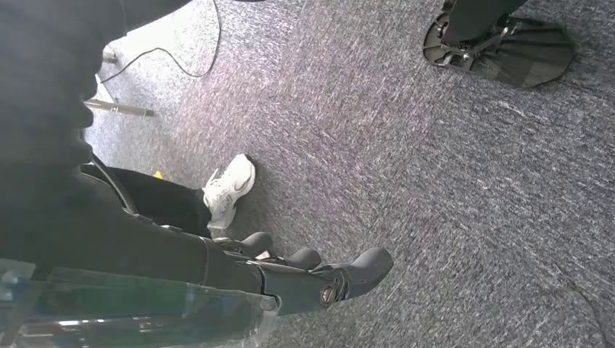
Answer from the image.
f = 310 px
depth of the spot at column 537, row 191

49.6cm

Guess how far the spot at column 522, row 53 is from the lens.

51.4cm

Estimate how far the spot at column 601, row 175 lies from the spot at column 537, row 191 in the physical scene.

7.8cm

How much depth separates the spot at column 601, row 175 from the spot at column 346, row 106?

30.0cm

